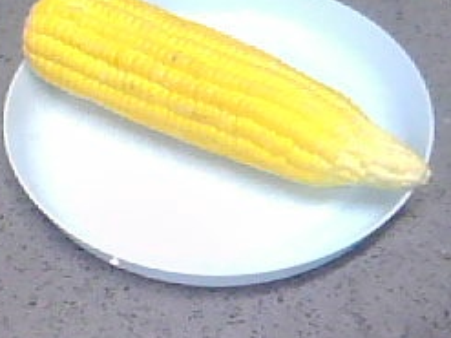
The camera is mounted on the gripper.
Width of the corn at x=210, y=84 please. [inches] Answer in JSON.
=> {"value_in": 2}
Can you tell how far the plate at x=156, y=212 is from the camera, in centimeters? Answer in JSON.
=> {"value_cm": 37}
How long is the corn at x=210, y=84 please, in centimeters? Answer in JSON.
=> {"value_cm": 18}
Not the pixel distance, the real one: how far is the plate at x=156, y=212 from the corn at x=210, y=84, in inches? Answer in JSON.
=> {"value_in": 2}
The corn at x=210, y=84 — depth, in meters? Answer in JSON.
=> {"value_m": 0.36}
